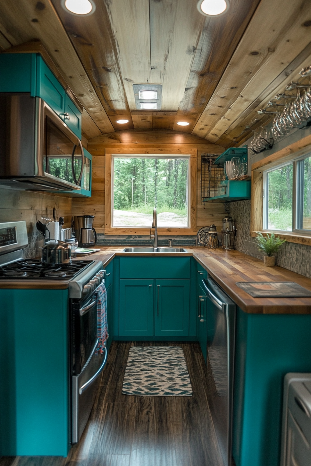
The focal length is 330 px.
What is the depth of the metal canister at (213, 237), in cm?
373.6
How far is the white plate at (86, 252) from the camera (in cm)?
304.9
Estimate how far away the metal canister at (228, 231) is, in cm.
362.1
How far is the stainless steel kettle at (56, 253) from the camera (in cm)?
207.0
